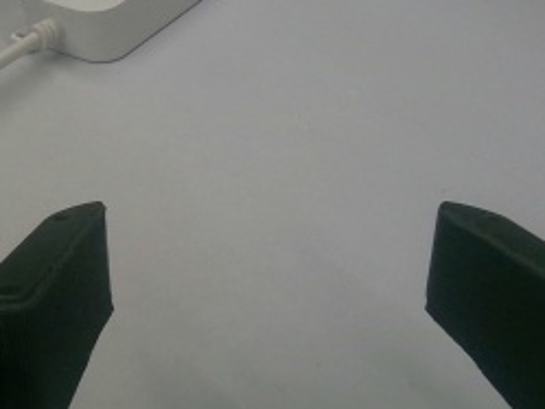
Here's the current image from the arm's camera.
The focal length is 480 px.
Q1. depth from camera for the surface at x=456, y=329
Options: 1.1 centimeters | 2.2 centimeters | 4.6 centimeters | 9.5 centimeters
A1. 9.5 centimeters

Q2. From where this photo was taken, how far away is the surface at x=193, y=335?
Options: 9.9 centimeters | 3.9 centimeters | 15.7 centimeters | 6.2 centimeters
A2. 15.7 centimeters

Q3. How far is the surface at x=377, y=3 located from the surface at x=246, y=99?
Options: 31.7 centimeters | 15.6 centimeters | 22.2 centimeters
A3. 15.6 centimeters

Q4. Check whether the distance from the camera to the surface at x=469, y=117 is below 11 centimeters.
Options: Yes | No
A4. No

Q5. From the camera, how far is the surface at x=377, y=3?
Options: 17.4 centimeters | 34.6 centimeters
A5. 34.6 centimeters

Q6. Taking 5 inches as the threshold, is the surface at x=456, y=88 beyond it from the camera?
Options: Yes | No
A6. Yes

